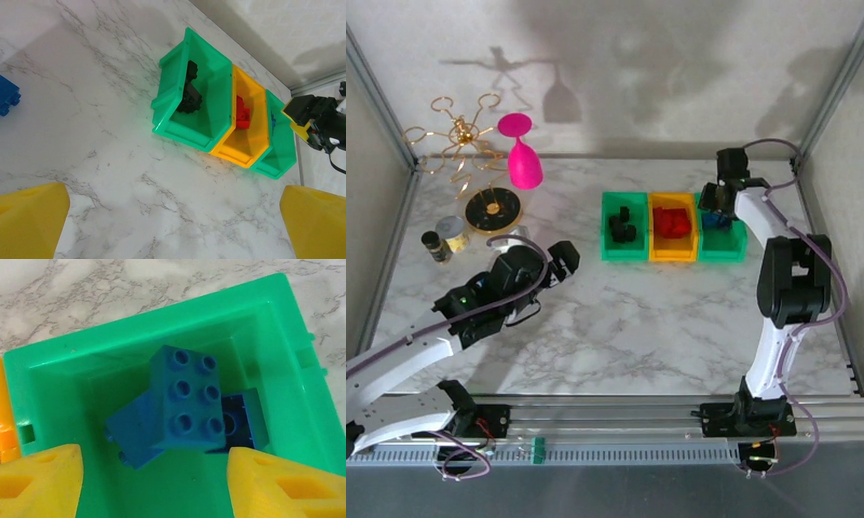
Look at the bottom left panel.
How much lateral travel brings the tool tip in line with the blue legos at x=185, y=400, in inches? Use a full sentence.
The arm's lateral step to align the jaws with the blue legos at x=185, y=400 is 0.5 inches to the right.
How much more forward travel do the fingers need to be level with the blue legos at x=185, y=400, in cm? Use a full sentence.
The axial distance from the jaws to the blue legos at x=185, y=400 is 4.2 centimeters.
